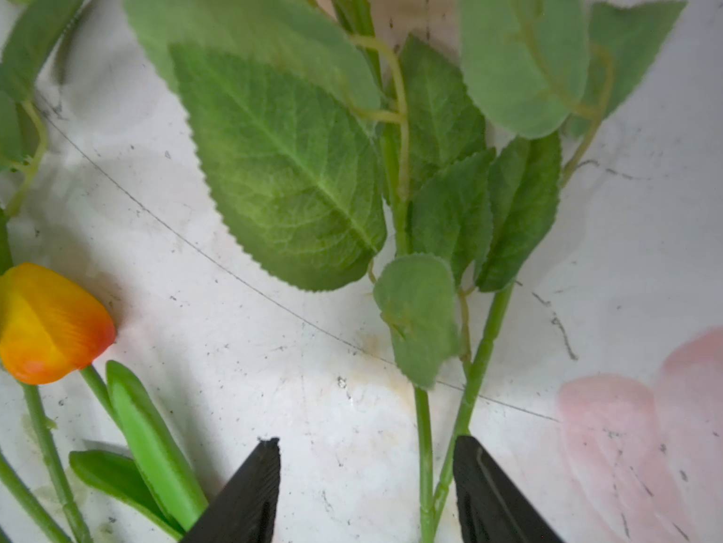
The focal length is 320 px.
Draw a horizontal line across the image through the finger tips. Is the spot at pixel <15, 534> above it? No.
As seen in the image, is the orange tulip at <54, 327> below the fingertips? No.
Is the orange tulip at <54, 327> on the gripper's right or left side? Left.
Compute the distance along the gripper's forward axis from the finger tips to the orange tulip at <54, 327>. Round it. 3 cm.
